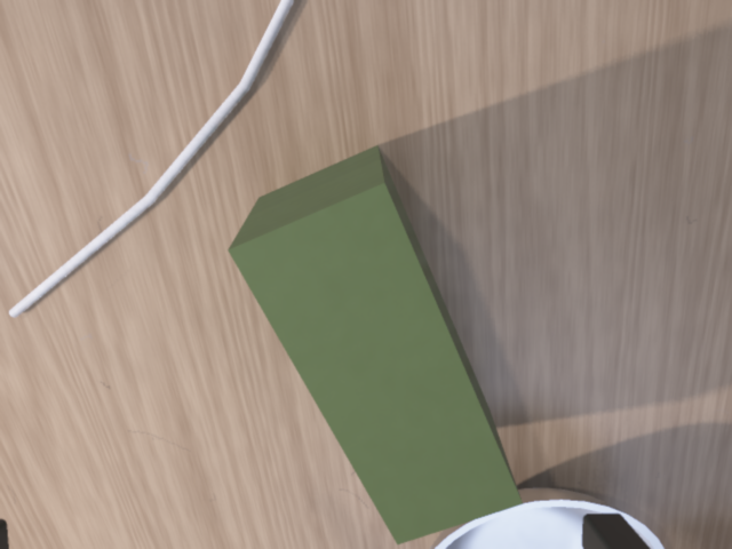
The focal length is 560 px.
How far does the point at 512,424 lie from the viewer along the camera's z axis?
21.6 cm

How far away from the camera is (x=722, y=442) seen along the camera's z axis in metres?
0.221

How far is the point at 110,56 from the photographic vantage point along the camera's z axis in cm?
16.1

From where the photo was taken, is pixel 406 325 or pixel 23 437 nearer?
pixel 406 325

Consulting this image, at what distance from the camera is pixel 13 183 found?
175mm

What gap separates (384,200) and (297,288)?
0.031 metres

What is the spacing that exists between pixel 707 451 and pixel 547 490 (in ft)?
0.235

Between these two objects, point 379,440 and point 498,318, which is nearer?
point 379,440

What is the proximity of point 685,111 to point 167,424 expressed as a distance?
20.8 cm

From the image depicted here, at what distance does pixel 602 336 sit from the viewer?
0.659 ft

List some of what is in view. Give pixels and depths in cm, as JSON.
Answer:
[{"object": "block", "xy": [376, 345], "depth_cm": 14.7}]

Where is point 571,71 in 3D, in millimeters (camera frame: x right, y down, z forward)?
(60, -60, 164)

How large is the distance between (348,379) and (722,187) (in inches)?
5.30

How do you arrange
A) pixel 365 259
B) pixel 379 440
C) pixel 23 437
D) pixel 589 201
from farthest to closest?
pixel 23 437 > pixel 589 201 > pixel 379 440 > pixel 365 259

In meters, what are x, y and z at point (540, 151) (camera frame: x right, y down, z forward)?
(0.054, -0.038, 0.174)

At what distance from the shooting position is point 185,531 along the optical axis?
0.236 metres

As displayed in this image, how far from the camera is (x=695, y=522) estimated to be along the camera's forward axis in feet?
0.780

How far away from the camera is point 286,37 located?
0.524 ft
